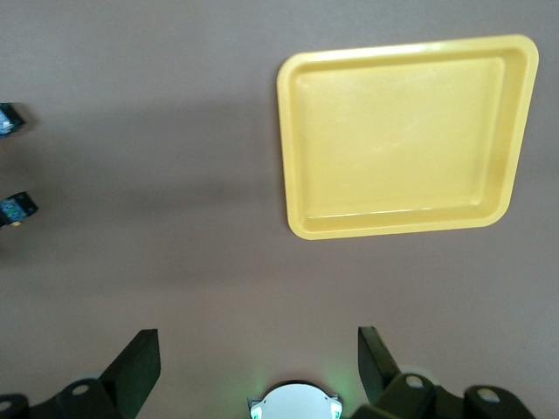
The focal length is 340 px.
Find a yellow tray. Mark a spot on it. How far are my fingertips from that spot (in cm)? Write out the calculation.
Where the fingertips would meet: at (259, 333), depth: about 16.4 cm
Yellow tray: at (403, 134), depth: about 48.4 cm
Forward = object depth - fingertip depth = 48.4 - 16.4 = 32.0 cm
Right of the fingertips: about 18.5 cm
Down from the fingertips: about -16.9 cm
Straight-line distance = sqrt(forward^2 + right^2 + down^2) = sqrt(32.0^2 + 18.5^2 + (-16.9)^2) = 40.6 cm
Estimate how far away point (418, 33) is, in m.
0.431
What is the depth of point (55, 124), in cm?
47.3
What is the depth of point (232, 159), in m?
0.496
